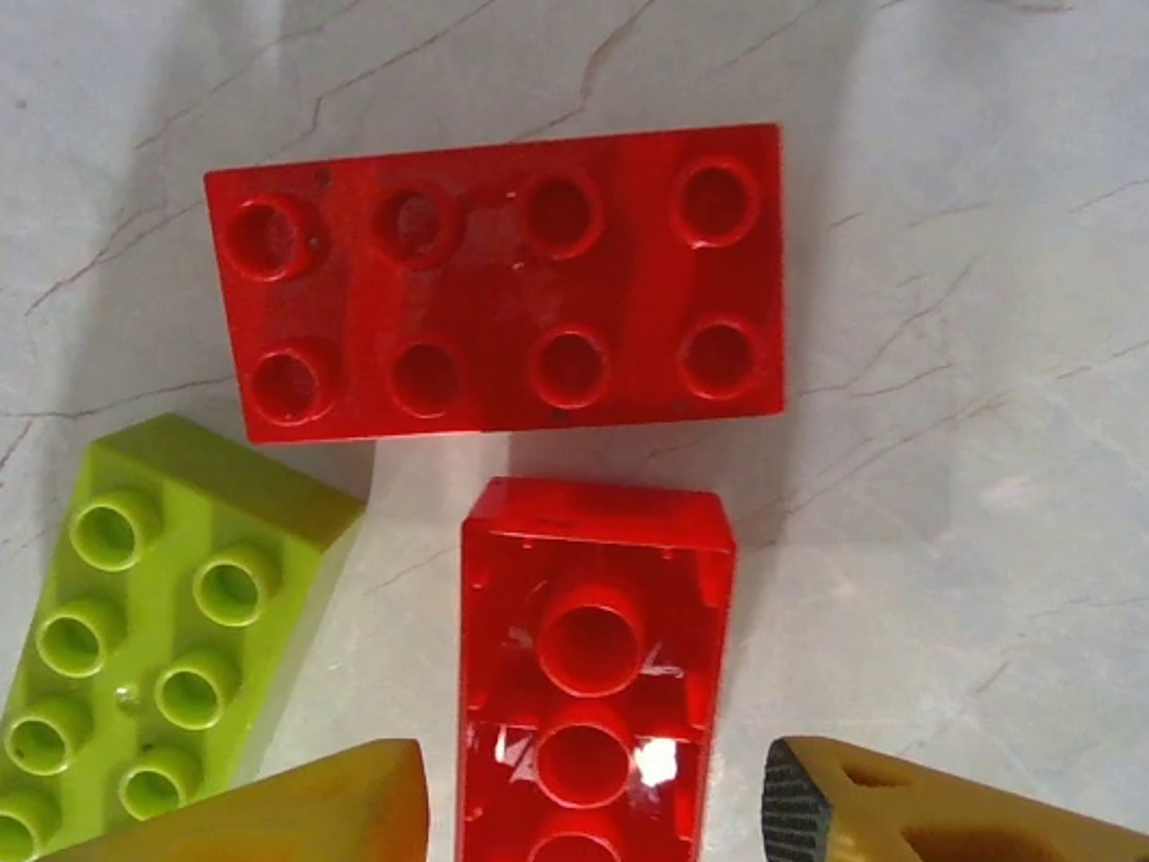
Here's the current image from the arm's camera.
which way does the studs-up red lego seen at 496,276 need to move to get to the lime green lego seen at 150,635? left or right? Left
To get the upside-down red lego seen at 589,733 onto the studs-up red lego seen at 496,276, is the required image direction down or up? Up
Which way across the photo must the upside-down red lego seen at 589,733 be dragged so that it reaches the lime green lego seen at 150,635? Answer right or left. Left
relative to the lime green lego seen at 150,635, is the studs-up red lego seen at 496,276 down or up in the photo Up
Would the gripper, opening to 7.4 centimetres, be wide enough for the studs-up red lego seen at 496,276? Yes
